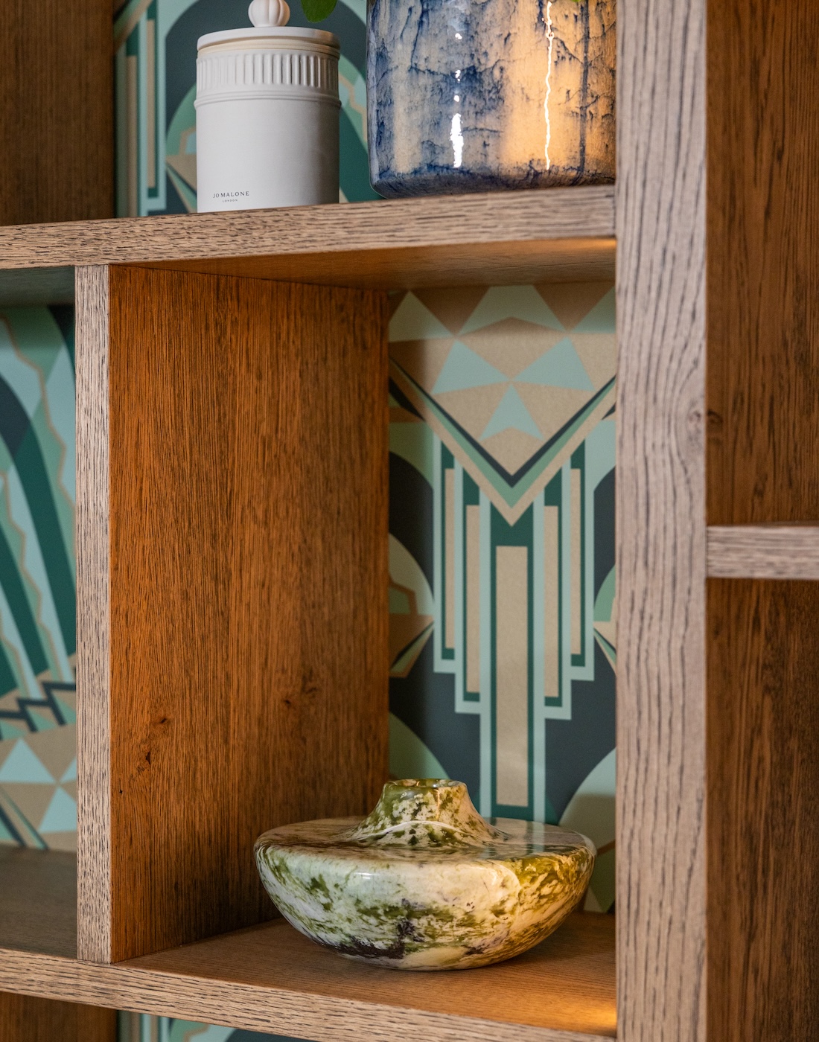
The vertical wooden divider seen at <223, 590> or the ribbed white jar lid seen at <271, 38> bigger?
The vertical wooden divider.
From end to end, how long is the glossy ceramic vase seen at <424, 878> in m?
About 0.21 m.
